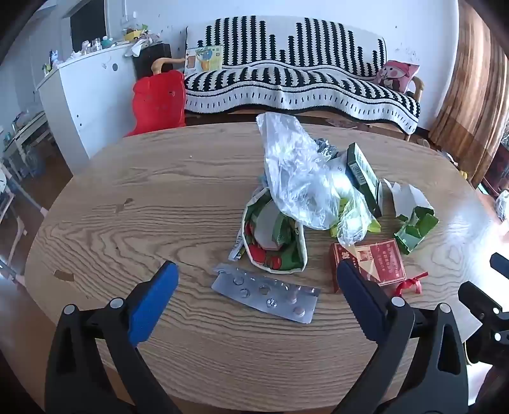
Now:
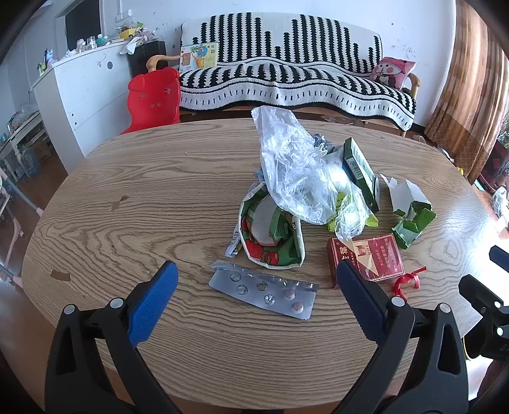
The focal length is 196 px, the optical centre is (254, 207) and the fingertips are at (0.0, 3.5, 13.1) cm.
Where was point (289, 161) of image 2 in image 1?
[293, 168]
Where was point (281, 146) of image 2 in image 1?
[285, 152]
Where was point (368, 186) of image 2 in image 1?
[371, 191]
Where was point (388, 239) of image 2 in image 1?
[390, 245]
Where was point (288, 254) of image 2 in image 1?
[290, 259]
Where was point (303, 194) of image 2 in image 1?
[306, 199]
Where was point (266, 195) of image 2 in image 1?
[270, 200]
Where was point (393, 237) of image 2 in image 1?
[395, 242]
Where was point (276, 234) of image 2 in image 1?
[279, 239]
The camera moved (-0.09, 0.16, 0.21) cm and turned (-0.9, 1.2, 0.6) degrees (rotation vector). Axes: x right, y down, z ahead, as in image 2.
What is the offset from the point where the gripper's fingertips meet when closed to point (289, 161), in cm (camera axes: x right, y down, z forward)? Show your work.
Same point in image 1: (293, 168)
Lens distortion: small
Without the rotation = (293, 168) rotated by (0.9, -1.2, -0.6) degrees = (288, 165)
Parallax in y = 165 − 161 = 4 px, too small to triangulate
Depth ≈ 15.7 cm
Right of the camera = (x − centre x) × depth ÷ focal length = (289 − 254) × 15.7 ÷ 196 = 2.8 cm
Down from the camera = (y − centre y) × depth ÷ focal length = (161 − 207) × 15.7 ÷ 196 = -3.7 cm
From the fingertips = (right, down, depth) − fingertips = (2.8, -3.7, 15.7) − (0.0, 3.5, 13.1) = (2.8, -7.2, 2.6) cm
Would the fingertips close on that exact spot? no
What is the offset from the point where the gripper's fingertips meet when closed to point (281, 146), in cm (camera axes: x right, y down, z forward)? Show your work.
Same point in image 1: (285, 152)
Lens distortion: small
Without the rotation = (285, 152) rotated by (0.9, -1.2, -0.6) degrees = (280, 149)
Parallax in y = 149 − 146 = 3 px, too small to triangulate
Depth ≈ 14.9 cm
Right of the camera ≈ 2.1 cm
Down from the camera ≈ -4.8 cm
From the fingertips = (right, down, depth) − fingertips = (2.1, -4.8, 14.9) − (0.0, 3.5, 13.1) = (2.1, -8.3, 1.8) cm
Would the fingertips close on that exact spot? no
